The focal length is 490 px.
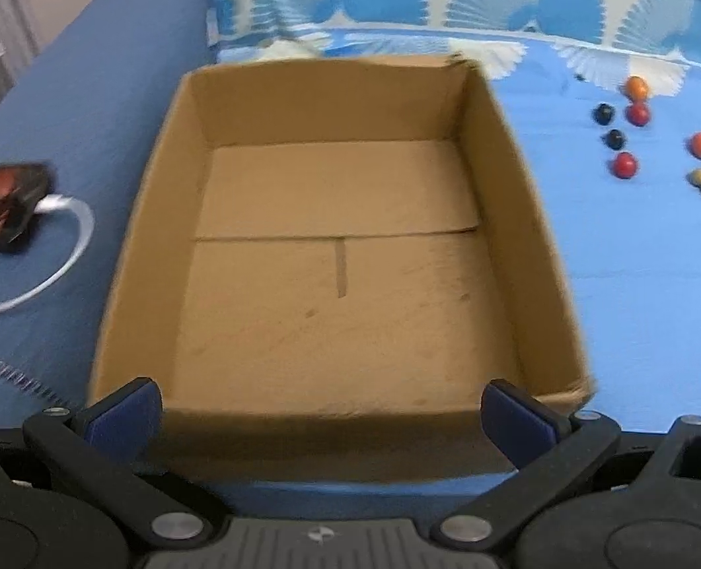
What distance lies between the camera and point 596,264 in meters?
0.44

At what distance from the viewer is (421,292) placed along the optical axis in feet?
1.32

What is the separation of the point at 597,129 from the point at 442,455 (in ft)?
1.57

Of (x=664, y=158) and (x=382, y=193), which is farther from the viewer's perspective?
(x=664, y=158)

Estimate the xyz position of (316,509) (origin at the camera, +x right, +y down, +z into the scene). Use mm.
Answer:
(-23, 166, 335)

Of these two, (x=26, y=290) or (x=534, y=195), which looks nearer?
(x=26, y=290)

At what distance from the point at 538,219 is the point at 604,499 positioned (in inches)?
10.82

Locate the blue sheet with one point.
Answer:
(668, 285)

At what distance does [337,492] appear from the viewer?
0.34m

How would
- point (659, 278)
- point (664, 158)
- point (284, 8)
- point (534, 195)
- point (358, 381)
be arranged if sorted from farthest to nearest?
point (284, 8)
point (664, 158)
point (659, 278)
point (358, 381)
point (534, 195)

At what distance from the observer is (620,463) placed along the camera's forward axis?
8.3cm

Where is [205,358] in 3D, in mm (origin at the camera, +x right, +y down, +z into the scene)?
(-112, 58, 367)

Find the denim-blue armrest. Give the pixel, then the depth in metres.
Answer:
[73, 113], 0.366 metres

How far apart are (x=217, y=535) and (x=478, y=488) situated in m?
0.32

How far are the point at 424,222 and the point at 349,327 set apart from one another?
0.418ft

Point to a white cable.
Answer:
[76,253]

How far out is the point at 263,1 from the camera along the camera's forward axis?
61.5 cm

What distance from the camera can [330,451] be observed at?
286 mm

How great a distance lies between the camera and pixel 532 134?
551 mm

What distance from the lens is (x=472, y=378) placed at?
0.35 m
